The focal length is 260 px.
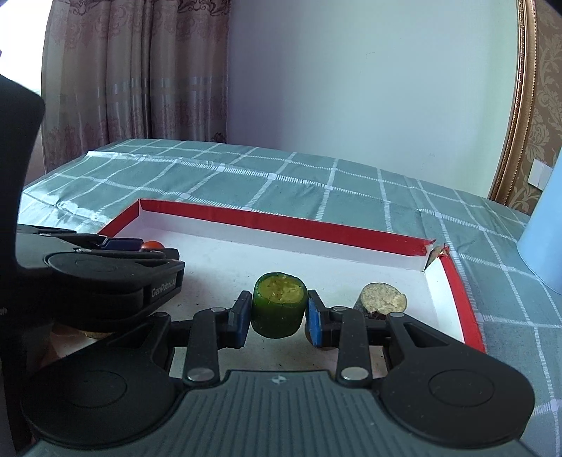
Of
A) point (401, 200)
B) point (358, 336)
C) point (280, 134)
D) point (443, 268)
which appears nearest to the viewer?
point (358, 336)

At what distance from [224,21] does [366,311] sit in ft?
4.39

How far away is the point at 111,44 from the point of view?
55.8cm

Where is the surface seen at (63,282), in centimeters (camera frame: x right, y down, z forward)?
(-6.7, 1.5, 6.1)

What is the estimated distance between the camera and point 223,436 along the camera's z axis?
3.8 cm

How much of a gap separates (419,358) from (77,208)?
0.41 metres

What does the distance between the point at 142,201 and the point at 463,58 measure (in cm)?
103.3

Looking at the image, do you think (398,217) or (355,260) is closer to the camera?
(355,260)

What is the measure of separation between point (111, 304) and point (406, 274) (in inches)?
9.44

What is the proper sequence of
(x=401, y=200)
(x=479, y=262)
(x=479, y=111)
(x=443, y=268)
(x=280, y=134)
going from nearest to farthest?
1. (x=443, y=268)
2. (x=479, y=262)
3. (x=401, y=200)
4. (x=479, y=111)
5. (x=280, y=134)

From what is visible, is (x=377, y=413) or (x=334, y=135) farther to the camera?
(x=334, y=135)

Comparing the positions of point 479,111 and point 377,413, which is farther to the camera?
point 479,111

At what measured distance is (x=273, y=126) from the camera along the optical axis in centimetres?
111.9

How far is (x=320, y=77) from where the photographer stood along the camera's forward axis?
906 mm

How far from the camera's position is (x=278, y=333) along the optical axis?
0.13 meters

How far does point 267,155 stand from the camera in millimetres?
504

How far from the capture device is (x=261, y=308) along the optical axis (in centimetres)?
12.6

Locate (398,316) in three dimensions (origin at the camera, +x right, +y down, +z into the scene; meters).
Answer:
(0.045, 0.030, 0.086)

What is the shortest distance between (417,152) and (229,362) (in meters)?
0.97

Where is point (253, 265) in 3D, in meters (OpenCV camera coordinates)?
(-0.021, 0.027, 0.229)

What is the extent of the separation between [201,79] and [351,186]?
0.99 metres

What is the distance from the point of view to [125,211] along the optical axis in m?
0.24

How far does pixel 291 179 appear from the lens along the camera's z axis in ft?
1.31
